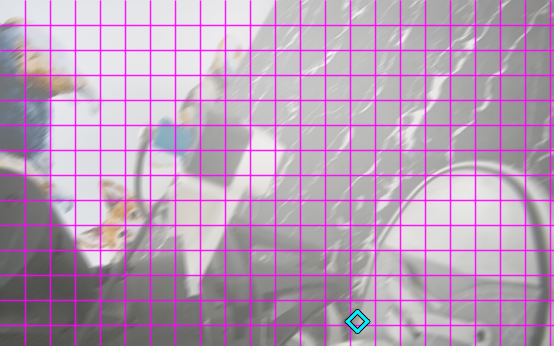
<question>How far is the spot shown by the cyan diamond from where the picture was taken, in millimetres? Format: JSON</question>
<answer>{"result_mm": 173}</answer>
